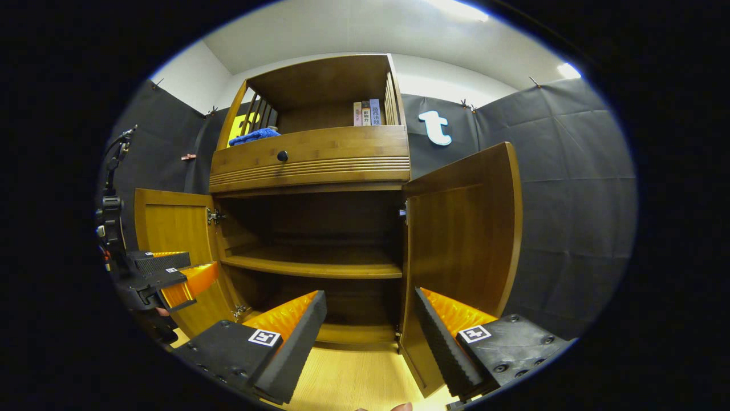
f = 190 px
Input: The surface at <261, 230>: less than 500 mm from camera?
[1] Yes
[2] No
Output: [2] No
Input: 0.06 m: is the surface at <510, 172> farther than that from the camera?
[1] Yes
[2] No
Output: [1] Yes
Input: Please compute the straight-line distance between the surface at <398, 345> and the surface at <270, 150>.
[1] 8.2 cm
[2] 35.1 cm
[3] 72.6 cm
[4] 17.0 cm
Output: [3] 72.6 cm
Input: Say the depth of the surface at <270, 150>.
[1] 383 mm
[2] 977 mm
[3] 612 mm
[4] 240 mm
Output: [1] 383 mm
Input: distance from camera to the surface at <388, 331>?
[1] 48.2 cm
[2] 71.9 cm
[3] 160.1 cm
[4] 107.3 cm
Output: [1] 48.2 cm
